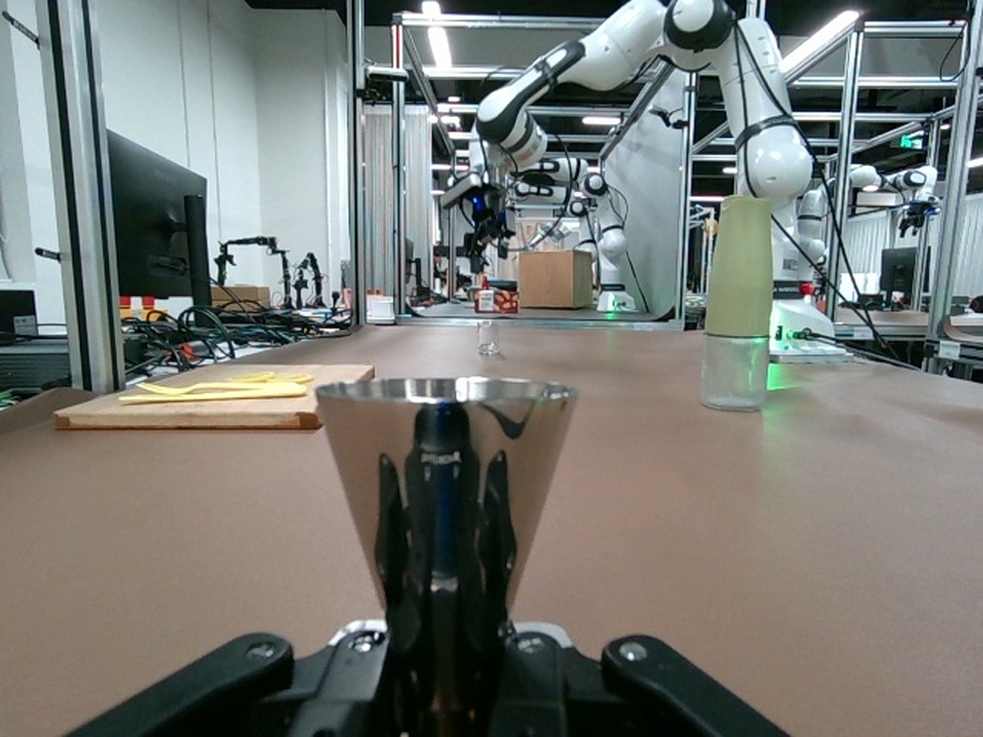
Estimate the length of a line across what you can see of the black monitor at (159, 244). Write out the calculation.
Real size ≈ 31.4 cm
Opposite edges: (157, 155), (161, 297)
Size in the image = sqrt((161 - 157)^2 + (297 - 155)^2) = 142 px
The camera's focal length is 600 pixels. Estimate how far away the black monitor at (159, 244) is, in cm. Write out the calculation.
Depth = focal length * real size / size in the image = 600 * 31.4 / 142 = 132.7 cm
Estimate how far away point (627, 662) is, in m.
0.11
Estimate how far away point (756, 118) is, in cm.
91.8
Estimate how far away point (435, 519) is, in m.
0.09
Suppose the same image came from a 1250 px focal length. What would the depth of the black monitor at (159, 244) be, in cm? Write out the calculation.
Depth = focal length * real size / size in the image = 1250 * 31.4 / 142 = 276.4 cm
